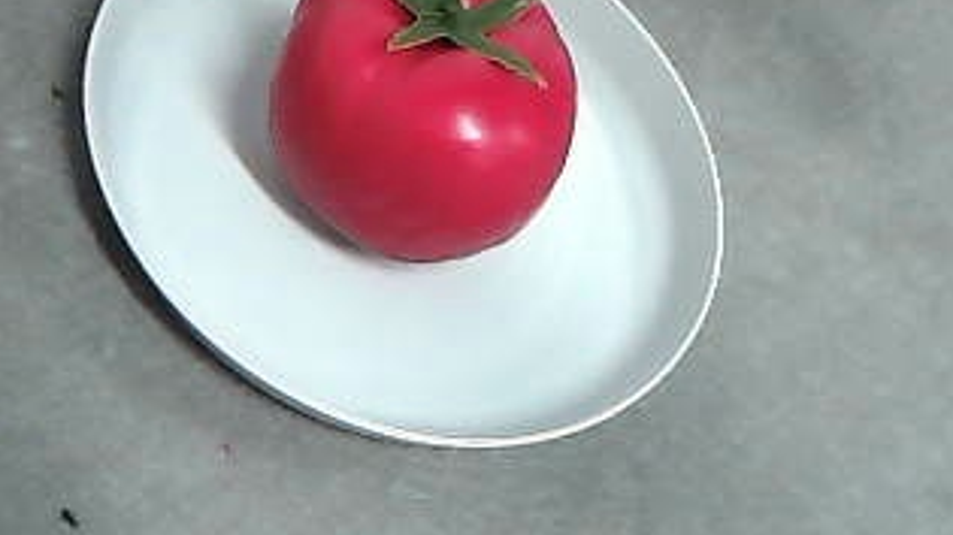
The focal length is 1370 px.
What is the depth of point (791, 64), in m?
0.475
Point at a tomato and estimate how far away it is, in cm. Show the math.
Position in the image: (422, 128)
Opposite edges: (272, 103), (573, 80)
Apparent size = sqrt((573 - 272)**2 + (103 - 80)**2) = 302 px
Real size ~ 7.6 cm
Depth = focal length * real size / apparent size = 1370 * 7.6 / 302 = 34.5 cm
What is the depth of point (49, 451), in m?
0.331
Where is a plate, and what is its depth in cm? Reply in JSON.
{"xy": [521, 340], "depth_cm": 38.7}
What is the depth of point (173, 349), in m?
0.353
